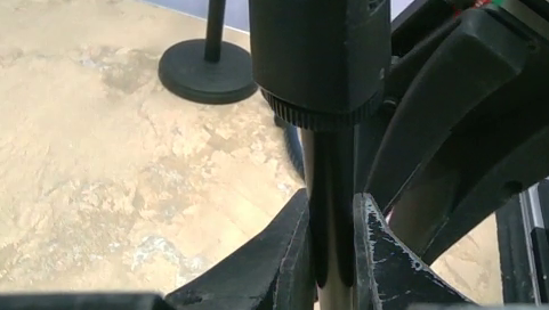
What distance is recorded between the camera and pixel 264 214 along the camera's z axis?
431 mm

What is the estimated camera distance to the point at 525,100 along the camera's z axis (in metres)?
0.144

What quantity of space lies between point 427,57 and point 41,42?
0.516 m

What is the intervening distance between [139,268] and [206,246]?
0.049m

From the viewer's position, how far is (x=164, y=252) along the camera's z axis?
1.287 ft

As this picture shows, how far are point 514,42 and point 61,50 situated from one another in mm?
529

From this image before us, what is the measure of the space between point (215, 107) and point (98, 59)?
0.457 feet

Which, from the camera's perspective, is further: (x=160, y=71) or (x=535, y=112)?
(x=160, y=71)

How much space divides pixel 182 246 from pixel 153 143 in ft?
0.393

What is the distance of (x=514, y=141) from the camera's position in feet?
0.484

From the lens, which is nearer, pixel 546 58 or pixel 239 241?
pixel 546 58

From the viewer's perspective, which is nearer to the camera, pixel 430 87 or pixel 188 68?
pixel 430 87

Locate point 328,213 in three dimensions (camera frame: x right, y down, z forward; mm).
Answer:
(12, 13, 106)

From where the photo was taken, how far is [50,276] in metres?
0.368

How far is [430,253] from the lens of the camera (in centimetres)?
17.7

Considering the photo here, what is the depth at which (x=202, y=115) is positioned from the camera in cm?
51.5

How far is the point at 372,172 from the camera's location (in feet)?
0.548

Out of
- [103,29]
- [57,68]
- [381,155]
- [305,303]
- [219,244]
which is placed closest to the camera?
[305,303]

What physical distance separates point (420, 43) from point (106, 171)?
1.137 ft

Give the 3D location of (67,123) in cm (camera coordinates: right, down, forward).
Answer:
(-18.3, -3.0, 48.1)

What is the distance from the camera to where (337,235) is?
110 millimetres

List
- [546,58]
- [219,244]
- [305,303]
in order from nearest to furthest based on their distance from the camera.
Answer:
[305,303], [546,58], [219,244]

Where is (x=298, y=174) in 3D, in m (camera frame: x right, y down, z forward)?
(0.024, 0.019, 0.472)
